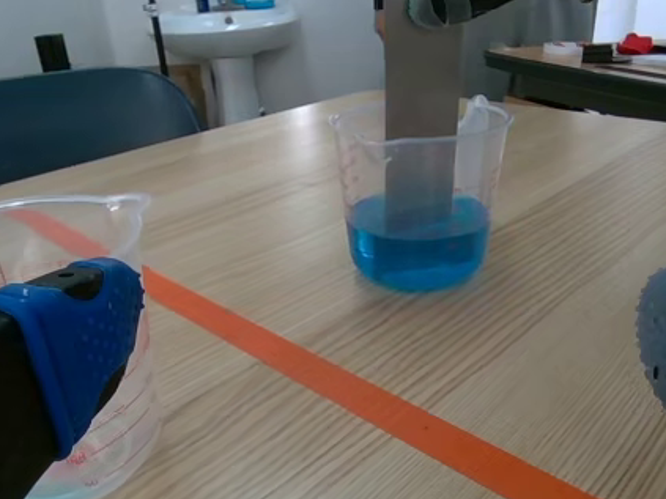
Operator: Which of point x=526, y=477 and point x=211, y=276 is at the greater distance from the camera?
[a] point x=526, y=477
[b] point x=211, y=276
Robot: [b]
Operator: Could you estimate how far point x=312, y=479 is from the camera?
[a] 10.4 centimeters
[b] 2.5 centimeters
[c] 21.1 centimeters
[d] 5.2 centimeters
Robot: [c]
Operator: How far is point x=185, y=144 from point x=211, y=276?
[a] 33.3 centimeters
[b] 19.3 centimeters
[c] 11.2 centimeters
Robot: [a]
